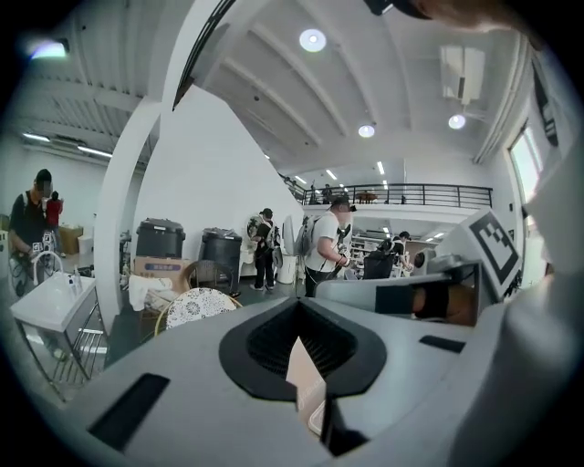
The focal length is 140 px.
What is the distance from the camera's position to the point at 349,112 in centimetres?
424.3

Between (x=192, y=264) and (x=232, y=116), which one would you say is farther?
(x=232, y=116)

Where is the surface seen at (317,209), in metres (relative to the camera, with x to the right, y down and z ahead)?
(1.032, -1.010, 6.190)

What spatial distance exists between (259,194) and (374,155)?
18.194 ft

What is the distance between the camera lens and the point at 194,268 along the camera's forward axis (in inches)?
54.57

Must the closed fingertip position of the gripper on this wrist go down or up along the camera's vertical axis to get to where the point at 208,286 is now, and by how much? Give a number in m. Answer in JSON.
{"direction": "down", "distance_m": 0.643}

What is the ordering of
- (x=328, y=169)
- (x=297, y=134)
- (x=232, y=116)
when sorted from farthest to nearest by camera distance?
1. (x=328, y=169)
2. (x=297, y=134)
3. (x=232, y=116)

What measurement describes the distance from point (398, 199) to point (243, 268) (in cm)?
600.4

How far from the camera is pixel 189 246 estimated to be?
2026 millimetres

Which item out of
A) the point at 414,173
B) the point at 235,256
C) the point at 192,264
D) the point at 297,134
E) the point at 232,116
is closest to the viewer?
the point at 192,264

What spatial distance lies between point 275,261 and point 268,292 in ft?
2.12

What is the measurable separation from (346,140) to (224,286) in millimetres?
7368

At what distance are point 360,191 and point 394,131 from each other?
3088 mm

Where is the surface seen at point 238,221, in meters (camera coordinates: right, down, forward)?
(-1.149, -0.211, 2.723)

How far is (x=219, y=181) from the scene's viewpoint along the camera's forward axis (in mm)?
2321

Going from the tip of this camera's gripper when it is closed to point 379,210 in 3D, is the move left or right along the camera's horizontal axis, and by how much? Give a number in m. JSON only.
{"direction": "right", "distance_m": 3.093}

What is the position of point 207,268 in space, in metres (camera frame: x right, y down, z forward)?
(-1.066, 0.458, 1.504)

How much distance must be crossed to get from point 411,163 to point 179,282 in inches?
309.64

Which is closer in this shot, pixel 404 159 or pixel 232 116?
pixel 232 116

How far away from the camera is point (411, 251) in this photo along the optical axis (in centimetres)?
712.6

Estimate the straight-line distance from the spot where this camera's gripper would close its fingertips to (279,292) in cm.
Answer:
287.7

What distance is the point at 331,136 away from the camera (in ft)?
19.10

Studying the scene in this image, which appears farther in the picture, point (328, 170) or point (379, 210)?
point (328, 170)

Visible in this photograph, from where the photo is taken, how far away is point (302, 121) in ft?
16.83

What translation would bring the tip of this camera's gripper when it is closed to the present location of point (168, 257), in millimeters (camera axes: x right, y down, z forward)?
(-1380, 233, 1072)

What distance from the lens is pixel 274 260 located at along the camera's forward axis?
263.3cm

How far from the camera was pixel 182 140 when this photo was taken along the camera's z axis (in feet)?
5.52
